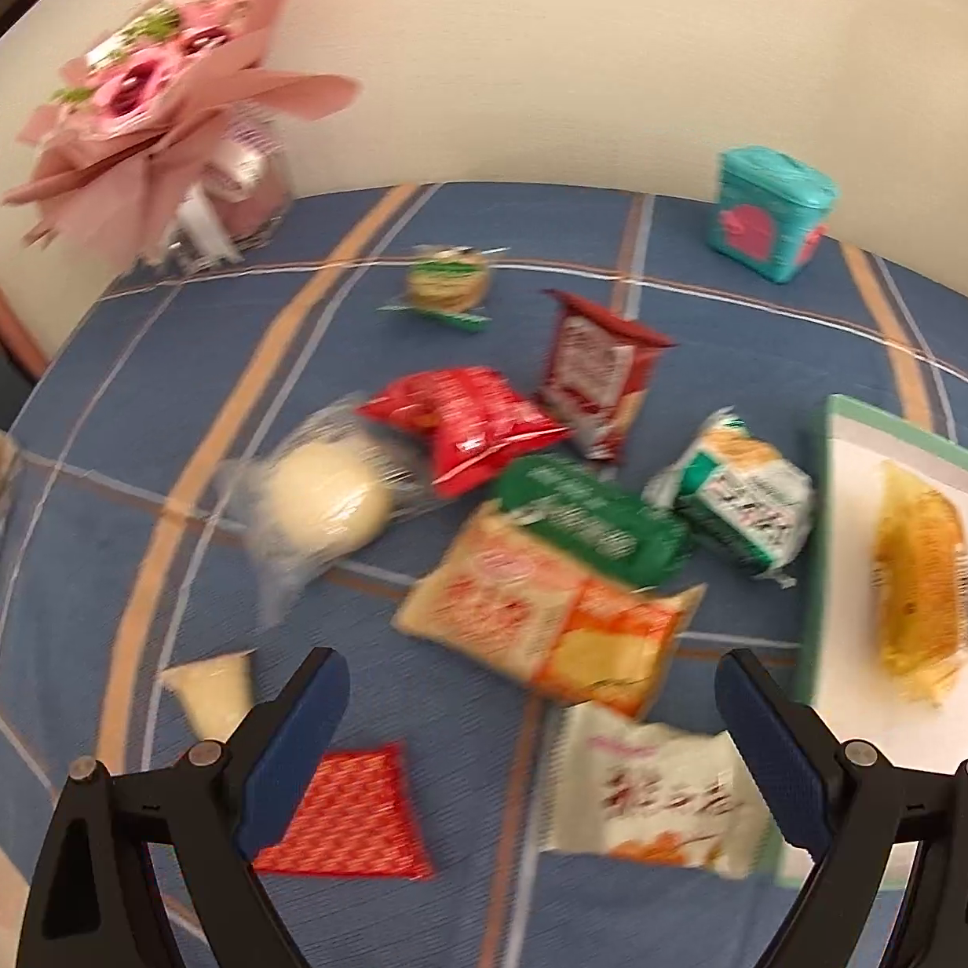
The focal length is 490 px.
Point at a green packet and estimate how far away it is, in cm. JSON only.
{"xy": [594, 524], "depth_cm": 17.9}
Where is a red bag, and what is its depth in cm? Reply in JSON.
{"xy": [461, 425], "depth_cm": 19.3}
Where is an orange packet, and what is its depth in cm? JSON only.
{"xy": [547, 618], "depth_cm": 17.3}
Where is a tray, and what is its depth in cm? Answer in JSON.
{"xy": [826, 548], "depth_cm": 18.4}
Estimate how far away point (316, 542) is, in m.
0.188
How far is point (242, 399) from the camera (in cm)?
27.0
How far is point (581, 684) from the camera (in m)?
0.170
